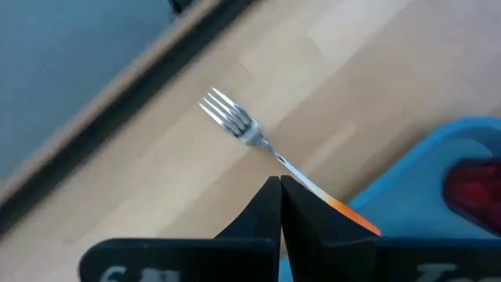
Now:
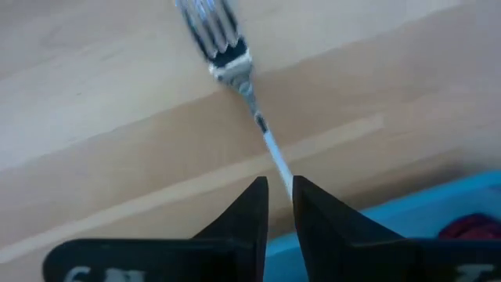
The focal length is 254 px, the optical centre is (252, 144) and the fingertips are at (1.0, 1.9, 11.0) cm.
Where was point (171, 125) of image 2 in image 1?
[230, 181]
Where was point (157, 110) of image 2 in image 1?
[219, 175]
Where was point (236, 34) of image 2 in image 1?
[248, 117]
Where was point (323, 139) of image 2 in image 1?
[322, 151]
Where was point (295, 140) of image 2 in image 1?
[306, 159]
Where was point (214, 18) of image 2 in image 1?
[233, 114]
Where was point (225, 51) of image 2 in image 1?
[244, 128]
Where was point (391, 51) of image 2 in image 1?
[337, 86]
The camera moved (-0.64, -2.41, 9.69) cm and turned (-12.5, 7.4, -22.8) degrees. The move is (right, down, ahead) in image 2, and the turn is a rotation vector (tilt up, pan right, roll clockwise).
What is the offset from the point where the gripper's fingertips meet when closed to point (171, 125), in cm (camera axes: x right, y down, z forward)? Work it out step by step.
Same point in image 1: (230, 181)
Lens distortion: small
Without the rotation = (230, 181) rotated by (12.5, -7.4, 22.8) degrees = (195, 109)
Parallax in x = 195 - 171 = 24 px
Pixels from centre = 195 - 252 = -57 px
Depth = (focal length · move right - pixels from centre · move ahead) / parallax = (254 · (-0.64) - (-57) · 9.69) / 24 = (-162.56 - (-552.33)) / 24 = 389.77 / 24 = 16.2 cm
Right of the camera = (x - centre x) · depth / focal length = (171 - 252) · 16.2 / 254 = -5.2 cm
Down from the camera = (y - centre y) · depth / focal length = (125 - 144) · 16.2 / 254 = -1.2 cm
Offset = (right, down, depth) - fingertips = (-5.2, -1.2, 16.2) - (1.0, 1.9, 11.0) = (-6.2, -3.1, 5.2) cm
Would the fingertips close on that exact spot? no
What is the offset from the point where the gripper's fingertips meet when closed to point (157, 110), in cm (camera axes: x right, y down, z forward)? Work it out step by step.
Same point in image 1: (219, 175)
Lens distortion: small
Without the rotation = (219, 175) rotated by (12.5, -7.4, 22.8) degrees = (187, 98)
Parallax in x = 187 - 157 = 30 px
Pixels from centre = 187 - 252 = -65 px
Depth = (focal length · move right - pixels from centre · move ahead) / parallax = (254 · (-0.64) - (-65) · 9.69) / 30 = (-162.56 - (-629.85)) / 30 = 467.29 / 30 = 15.6 cm
Right of the camera = (x - centre x) · depth / focal length = (157 - 252) · 15.6 / 254 = -5.8 cm
Down from the camera = (y - centre y) · depth / focal length = (110 - 144) · 15.6 / 254 = -2.1 cm
Offset = (right, down, depth) - fingertips = (-5.8, -2.1, 15.6) - (1.0, 1.9, 11.0) = (-6.8, -4.0, 4.6) cm
Would the fingertips close on that exact spot? no
